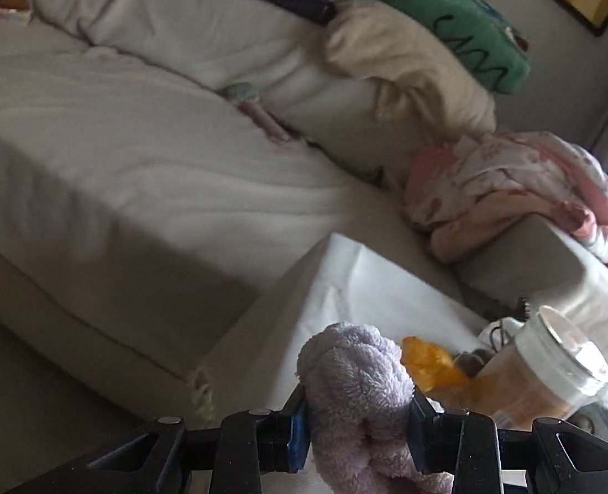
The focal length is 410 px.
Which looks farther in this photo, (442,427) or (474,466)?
(442,427)

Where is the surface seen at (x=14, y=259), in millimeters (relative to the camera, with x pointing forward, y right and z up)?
(513, -438, -5)

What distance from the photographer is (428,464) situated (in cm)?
9.0

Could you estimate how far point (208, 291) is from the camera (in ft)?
1.531

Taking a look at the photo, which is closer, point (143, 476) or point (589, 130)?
point (143, 476)

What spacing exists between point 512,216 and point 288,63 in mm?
628

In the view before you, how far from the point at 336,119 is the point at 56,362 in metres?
0.784

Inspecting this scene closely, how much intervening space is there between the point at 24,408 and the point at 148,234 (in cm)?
44.1

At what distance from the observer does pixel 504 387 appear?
0.245 m

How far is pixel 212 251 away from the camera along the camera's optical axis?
470 mm

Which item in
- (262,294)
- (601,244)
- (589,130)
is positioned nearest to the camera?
(262,294)

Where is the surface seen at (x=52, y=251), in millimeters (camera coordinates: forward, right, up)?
(490, -342, 4)

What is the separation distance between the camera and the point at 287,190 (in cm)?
64.3

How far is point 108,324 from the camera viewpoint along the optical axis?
0.518m

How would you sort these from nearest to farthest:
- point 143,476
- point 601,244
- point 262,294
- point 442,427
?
point 143,476 → point 442,427 → point 262,294 → point 601,244

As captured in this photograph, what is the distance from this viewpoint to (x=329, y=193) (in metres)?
0.728

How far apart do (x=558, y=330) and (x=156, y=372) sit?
50.1 cm

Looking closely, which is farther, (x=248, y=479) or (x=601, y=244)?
(x=601, y=244)

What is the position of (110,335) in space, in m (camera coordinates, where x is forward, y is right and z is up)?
(0.525, -0.273, -0.114)

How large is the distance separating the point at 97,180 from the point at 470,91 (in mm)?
806

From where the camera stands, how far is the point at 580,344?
23.8 centimetres

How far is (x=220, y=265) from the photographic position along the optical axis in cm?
46.2

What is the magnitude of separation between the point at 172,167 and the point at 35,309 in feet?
1.012
